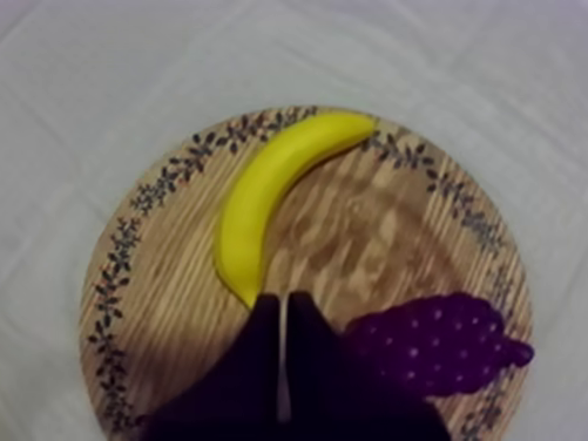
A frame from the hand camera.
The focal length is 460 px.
What's the camera's distance to point (187,94) in m? I'd say 0.361 m.
Can you tell how far the grapes at (434,347) is from the camera in m? The grapes at (434,347) sits about 0.259 m away.
nearer the camera? point (296,22) or point (2,257) That's point (2,257).
I'd like the distance from the camera to the banana at (269,194). (in m) It's 0.300 m away.
